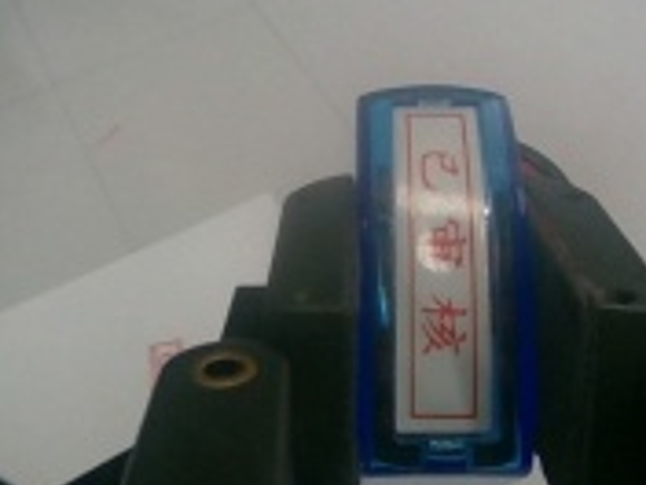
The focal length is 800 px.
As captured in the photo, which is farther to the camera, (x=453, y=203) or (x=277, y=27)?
(x=277, y=27)

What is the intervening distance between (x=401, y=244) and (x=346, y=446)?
25mm

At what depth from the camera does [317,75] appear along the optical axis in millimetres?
323

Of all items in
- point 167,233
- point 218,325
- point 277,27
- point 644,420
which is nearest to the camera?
point 644,420

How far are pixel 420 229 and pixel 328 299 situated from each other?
0.79 inches

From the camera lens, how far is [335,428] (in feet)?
0.26

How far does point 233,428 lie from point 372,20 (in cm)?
29.7

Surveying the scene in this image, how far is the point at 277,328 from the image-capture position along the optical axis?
7.7 centimetres

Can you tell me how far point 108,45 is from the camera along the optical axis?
34.5 cm

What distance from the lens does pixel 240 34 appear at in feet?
1.12

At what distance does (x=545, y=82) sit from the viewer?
30.9cm

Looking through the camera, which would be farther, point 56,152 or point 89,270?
point 56,152

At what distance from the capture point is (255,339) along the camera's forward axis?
0.08 meters

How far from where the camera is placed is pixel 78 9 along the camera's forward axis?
1.183ft

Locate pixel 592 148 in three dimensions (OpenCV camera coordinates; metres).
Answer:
(0.100, -0.035, 0.288)

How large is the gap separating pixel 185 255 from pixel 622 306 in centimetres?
21.8

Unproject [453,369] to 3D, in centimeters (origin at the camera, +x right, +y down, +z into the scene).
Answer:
(1.5, 1.4, 9.0)

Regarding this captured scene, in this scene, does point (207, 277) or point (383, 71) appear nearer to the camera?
point (207, 277)

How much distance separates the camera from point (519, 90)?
0.31 meters

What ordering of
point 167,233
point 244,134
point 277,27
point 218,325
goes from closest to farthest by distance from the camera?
point 218,325 → point 167,233 → point 244,134 → point 277,27

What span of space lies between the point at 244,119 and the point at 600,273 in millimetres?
246

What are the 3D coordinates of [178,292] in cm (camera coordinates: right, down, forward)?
(-4.8, 1.6, 27.1)

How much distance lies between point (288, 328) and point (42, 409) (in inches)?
7.77
